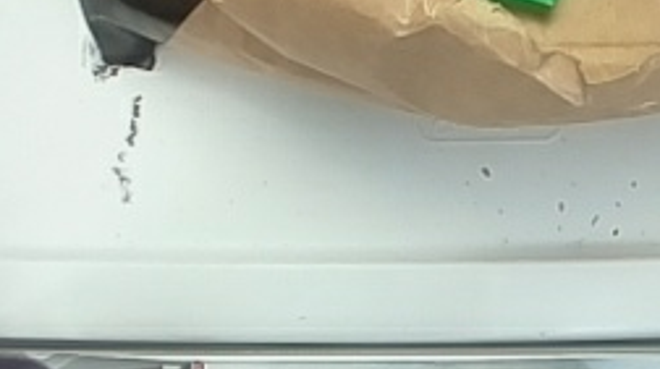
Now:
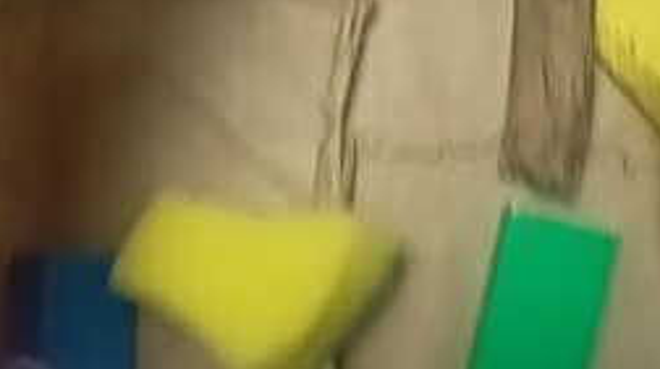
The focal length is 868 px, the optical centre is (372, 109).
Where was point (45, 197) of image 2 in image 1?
out of view
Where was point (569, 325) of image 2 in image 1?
out of view
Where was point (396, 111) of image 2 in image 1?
out of view
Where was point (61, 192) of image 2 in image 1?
out of view
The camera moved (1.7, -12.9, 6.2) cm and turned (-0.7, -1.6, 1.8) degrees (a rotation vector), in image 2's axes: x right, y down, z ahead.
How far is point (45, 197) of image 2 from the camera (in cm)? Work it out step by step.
Same point in image 1: out of view, so can't triangulate
Depth ~ 23.7 cm
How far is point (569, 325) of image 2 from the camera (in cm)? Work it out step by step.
Same point in image 1: out of view, so can't triangulate
Depth ~ 22.0 cm
